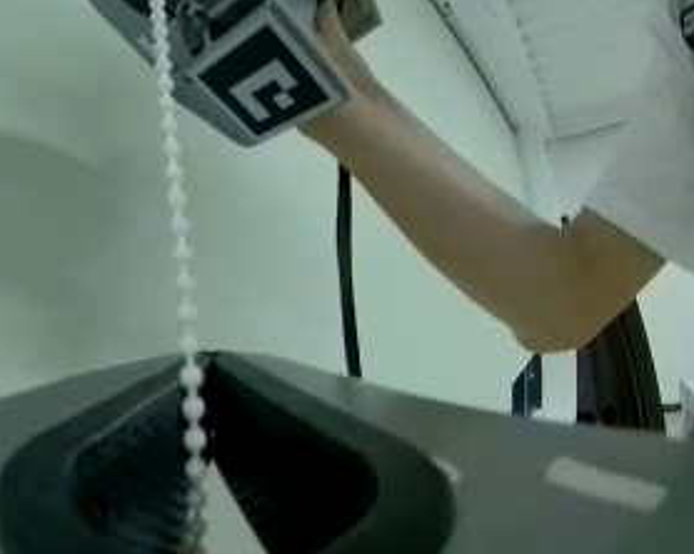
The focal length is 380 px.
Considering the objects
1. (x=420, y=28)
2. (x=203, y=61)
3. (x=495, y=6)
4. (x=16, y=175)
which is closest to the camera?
(x=203, y=61)

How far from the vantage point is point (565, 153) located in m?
3.471

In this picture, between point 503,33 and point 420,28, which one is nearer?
point 420,28

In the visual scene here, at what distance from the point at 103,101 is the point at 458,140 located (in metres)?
1.218

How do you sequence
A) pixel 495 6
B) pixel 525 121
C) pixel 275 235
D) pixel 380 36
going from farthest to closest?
pixel 525 121 > pixel 495 6 > pixel 380 36 > pixel 275 235

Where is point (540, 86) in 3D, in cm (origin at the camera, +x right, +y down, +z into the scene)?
(164.1, -140.2, 281.8)

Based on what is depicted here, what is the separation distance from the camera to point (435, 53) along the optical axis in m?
1.273

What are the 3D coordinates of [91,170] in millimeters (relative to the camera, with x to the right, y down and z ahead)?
(-196, -76, 239)

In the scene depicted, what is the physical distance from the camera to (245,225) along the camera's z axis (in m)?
0.379

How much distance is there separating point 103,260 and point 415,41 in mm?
1195

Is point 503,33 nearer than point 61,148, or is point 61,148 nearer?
point 61,148

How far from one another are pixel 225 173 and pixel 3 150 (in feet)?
0.709

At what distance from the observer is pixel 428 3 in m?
1.397

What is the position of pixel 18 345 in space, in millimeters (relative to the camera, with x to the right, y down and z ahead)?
(-210, 61, 195)

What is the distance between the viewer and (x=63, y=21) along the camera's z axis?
20.7 centimetres

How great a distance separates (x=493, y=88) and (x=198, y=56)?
2.625m

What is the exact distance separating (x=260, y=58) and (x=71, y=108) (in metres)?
0.207

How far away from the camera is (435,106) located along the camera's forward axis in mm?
1110

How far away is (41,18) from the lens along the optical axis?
7.45 inches

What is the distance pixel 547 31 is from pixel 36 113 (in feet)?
9.326

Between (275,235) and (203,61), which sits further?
(275,235)

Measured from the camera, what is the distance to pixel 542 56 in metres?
2.408

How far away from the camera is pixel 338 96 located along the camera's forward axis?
14.8cm
